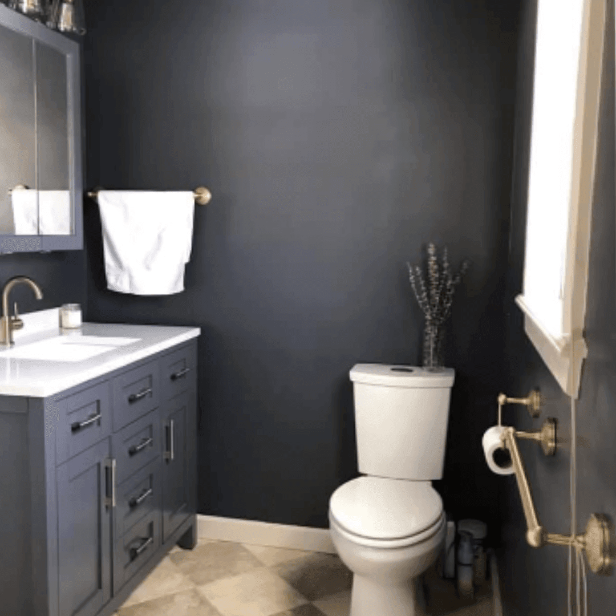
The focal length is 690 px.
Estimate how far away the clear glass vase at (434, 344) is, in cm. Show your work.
Endpoints: (431, 320), (431, 370)
Real size: about 18.0 cm
Size in the image = 370 - 320 = 50 px
Depth = focal length * real size / size in the image = 690 * 18.0 / 50 = 248.4 cm
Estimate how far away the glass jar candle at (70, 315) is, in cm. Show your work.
Endpoints: (70, 303), (70, 328)
Real size: about 9.3 cm
Size in the image = 328 - 303 = 25 px
Depth = focal length * real size / size in the image = 690 * 9.3 / 25 = 256.7 cm
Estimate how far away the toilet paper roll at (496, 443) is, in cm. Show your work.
Endpoints: (495, 426), (501, 475)
Real size: about 11.1 cm
Size in the image = sqrt((501 - 495)^2 + (475 - 426)^2) = 49 px
Depth = focal length * real size / size in the image = 690 * 11.1 / 49 = 156.3 cm
